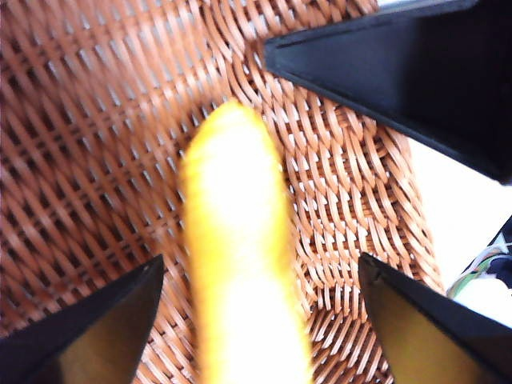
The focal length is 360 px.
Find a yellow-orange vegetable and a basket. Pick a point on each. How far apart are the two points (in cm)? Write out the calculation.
Yellow-orange vegetable: at (253, 340), depth ≈ 12.4 cm
Basket: at (113, 82), depth ≈ 12.0 cm
Gap in the image plane ≈ 9.8 cm
Depth gap = 12.4 − 12.0 = 0.4 cm
Straight-line distance = √(gap in the image plane² + depth gap²) = √(9.8² + 0.4²) = 9.8 cm
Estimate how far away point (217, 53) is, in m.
0.137
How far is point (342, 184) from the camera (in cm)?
15.7
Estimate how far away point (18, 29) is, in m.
0.106
